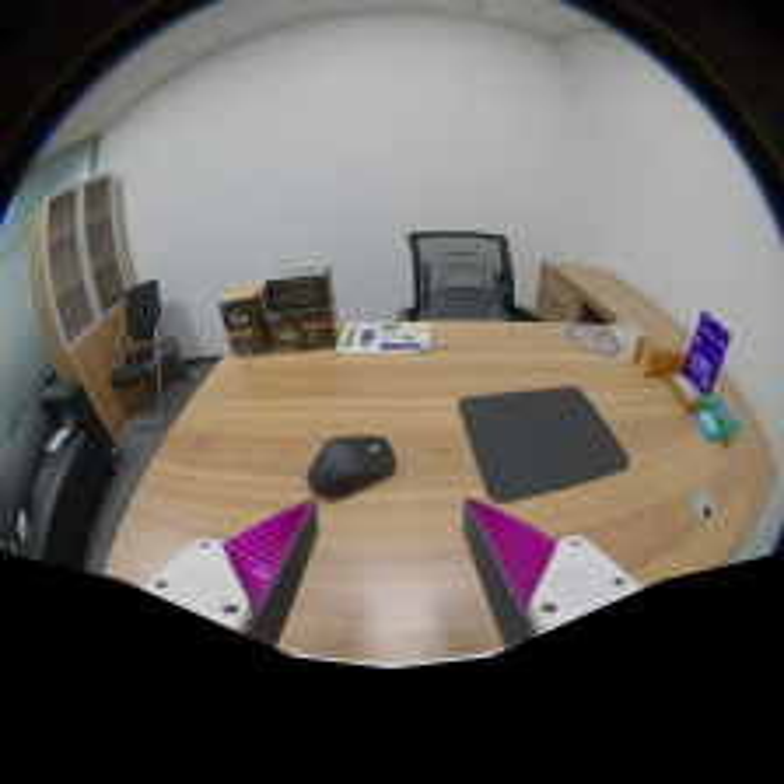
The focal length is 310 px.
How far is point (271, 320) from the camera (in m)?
0.606
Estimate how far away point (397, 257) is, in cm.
168.5
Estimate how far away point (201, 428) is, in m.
0.470
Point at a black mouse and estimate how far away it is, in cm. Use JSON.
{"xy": [344, 467], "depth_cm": 35.7}
